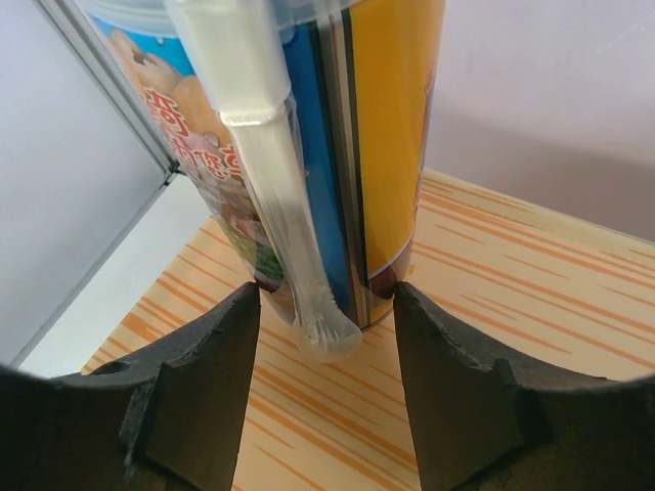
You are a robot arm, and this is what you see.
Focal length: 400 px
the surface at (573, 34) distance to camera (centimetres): 26.1
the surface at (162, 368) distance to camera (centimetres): 7.2
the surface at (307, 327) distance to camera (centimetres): 12.3
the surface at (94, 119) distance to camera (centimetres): 59.0
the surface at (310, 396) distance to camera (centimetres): 15.2
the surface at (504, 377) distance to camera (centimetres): 6.5
